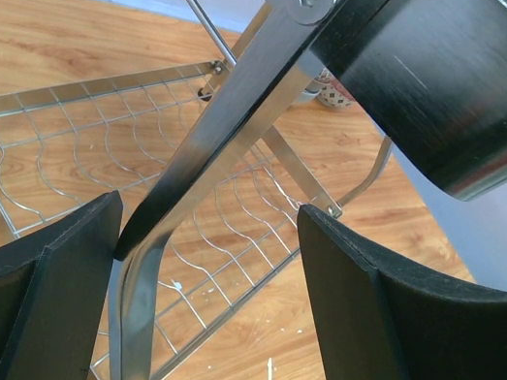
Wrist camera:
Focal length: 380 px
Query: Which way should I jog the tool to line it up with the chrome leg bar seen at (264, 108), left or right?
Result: Right.
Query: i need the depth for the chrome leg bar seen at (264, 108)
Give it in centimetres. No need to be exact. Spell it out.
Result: Eight centimetres.
